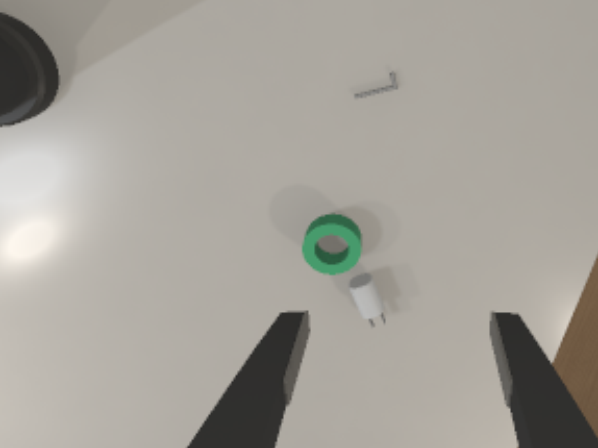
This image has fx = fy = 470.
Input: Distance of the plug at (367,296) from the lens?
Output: 464 millimeters.
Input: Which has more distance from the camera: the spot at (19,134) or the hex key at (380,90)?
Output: The spot at (19,134).
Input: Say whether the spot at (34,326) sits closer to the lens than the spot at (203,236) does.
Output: No.
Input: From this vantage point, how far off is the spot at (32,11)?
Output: 402 millimeters.
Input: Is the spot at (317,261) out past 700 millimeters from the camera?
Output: No.
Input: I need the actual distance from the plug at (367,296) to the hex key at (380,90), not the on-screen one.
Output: 200 millimeters.
